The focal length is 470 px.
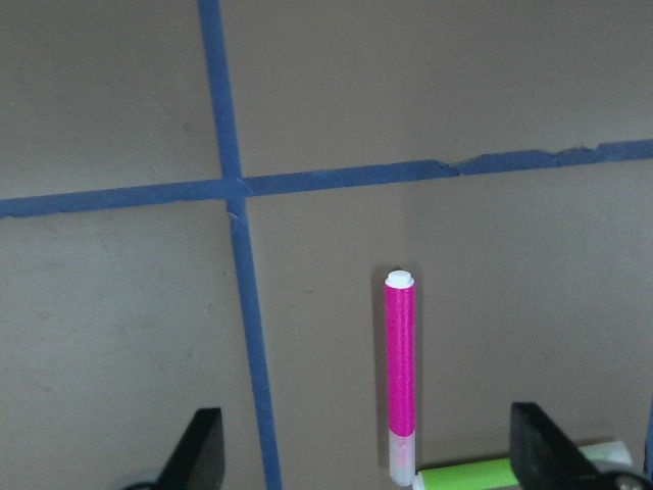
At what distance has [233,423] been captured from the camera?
27.9 centimetres

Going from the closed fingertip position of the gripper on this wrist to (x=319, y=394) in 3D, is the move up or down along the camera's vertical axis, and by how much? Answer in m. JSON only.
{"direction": "down", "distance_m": 0.029}

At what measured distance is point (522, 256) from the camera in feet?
0.840

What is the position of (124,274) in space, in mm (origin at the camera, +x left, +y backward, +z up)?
(107, -250, -15)

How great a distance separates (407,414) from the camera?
271 mm

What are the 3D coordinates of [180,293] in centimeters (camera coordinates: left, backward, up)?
(8.0, -25.5, -2.6)

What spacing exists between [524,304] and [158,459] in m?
0.233

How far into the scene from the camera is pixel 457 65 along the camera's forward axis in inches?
8.93

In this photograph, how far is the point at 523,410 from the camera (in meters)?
0.137

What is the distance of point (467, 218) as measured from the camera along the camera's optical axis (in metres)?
0.249

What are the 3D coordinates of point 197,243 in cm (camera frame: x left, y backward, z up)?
(6.8, -24.7, 0.1)

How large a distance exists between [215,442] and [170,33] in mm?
179

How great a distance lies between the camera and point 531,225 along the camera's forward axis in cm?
25.1

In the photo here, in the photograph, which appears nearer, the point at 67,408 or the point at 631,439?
the point at 67,408

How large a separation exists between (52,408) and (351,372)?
0.173m

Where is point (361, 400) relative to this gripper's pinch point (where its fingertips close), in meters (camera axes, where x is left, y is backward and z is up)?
(-0.008, -0.119, -0.034)

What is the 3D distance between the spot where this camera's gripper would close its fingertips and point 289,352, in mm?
113

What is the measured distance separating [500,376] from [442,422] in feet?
0.146

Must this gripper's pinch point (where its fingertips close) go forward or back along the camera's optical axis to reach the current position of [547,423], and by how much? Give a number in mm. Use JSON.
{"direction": "back", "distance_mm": 31}

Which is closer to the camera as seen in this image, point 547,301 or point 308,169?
point 308,169

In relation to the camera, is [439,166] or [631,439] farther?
[631,439]

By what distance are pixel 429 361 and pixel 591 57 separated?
17.8 cm

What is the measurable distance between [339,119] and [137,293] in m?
0.140

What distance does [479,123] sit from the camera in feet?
0.770

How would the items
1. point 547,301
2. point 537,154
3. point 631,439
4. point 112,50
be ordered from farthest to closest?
point 631,439, point 547,301, point 537,154, point 112,50

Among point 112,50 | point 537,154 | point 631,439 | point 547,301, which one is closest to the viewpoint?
point 112,50

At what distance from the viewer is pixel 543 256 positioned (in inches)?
10.10
